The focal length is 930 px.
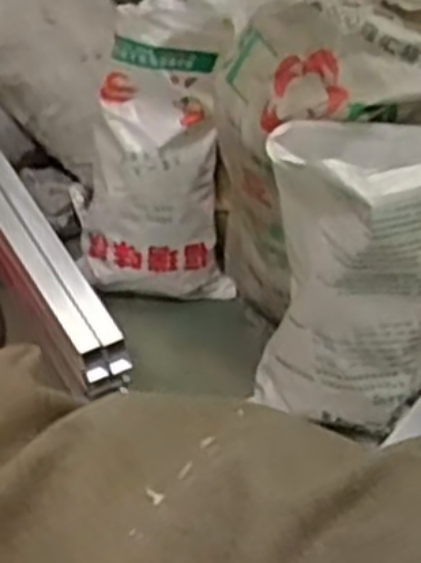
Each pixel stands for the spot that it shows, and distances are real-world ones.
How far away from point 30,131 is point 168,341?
2.364 ft

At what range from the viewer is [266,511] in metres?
0.236

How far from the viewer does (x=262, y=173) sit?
1.985 meters

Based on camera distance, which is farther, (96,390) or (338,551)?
(96,390)

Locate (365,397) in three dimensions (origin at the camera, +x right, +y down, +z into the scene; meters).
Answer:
(0.333, 0.248, 1.971)

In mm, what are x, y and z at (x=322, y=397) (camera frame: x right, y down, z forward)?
(238, 247, 1965)

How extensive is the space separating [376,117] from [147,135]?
2.138 ft

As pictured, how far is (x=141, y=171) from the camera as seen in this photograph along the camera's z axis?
7.251ft

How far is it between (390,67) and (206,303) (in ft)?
2.765

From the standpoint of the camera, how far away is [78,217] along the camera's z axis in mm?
2529

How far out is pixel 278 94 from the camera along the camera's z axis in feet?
6.299

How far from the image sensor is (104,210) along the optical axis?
7.545 ft

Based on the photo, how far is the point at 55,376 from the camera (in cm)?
223.2

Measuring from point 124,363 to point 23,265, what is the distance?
0.336m

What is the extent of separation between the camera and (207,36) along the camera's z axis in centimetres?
215.8

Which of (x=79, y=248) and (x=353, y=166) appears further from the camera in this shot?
(x=79, y=248)

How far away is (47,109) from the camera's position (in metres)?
2.585

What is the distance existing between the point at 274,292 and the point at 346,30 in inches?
24.87

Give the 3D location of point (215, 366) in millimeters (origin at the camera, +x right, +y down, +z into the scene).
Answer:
(14, 214, 2350)

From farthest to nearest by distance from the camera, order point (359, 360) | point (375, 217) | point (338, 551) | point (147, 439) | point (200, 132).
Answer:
point (200, 132), point (359, 360), point (375, 217), point (147, 439), point (338, 551)

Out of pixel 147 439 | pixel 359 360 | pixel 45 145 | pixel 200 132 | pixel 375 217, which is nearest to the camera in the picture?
pixel 147 439

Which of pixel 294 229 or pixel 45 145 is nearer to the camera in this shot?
pixel 294 229

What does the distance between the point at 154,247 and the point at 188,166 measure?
0.741 feet
